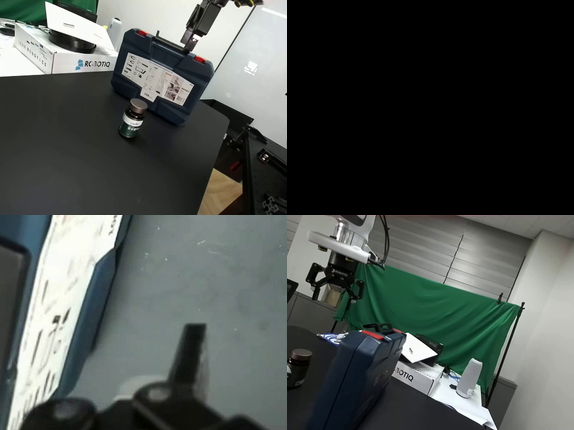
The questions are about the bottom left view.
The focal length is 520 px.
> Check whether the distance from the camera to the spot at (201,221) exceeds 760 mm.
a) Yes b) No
b)
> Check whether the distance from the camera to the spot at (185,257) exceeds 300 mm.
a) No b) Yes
b)
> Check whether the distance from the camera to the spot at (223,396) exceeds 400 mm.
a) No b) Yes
b)
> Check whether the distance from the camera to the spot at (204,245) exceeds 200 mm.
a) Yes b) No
a)
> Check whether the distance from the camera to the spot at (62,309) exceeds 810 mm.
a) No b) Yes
a)
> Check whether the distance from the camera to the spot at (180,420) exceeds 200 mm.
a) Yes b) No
b)
